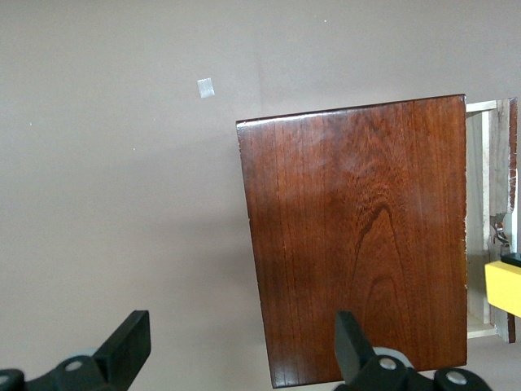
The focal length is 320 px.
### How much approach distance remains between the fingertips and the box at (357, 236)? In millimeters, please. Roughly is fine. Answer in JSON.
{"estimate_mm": 210}

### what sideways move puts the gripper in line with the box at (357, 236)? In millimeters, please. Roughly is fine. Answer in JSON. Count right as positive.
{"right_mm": 122}

